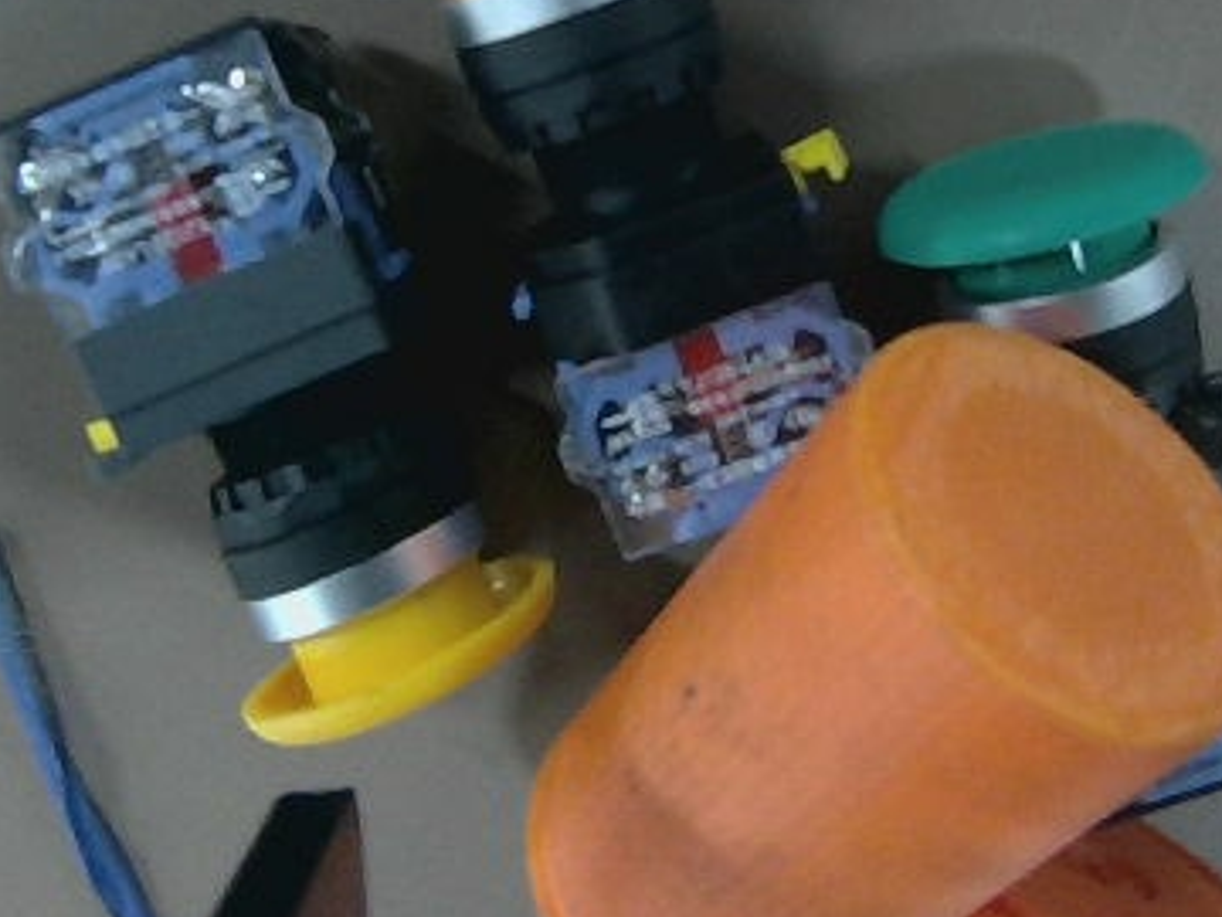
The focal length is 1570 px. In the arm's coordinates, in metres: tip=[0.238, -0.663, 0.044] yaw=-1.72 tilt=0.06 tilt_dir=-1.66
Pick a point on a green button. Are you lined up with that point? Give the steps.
Green button: at (1050, 212)
Spot straight below the gripper: (830, 818)
Offset right in the picture ≈ 0.027 m
Offset up in the picture ≈ 0.060 m
Picture right, in the arm's axes = (cos(yaw), sin(yaw)) = (cos(-1.72), sin(-1.72)) = (-0.149, -0.989)
Picture up, in the arm's axes = (-sin(yaw), cos(yaw)) = (0.989, -0.149)
Move = offset right * picture right + offset up * picture up = 0.027 * (-0.149, -0.989) + 0.060 * (0.989, -0.149) = (0.055, -0.036) m
Goal = tip + move = (0.238, -0.663) + (0.055, -0.036) = (0.293, -0.699) m
Distance to move = sqrt(0.055^2 + (-0.036)^2) = 0.066 m
Lined up (within 0.02 m)? 0.066 >= 0.02, so no
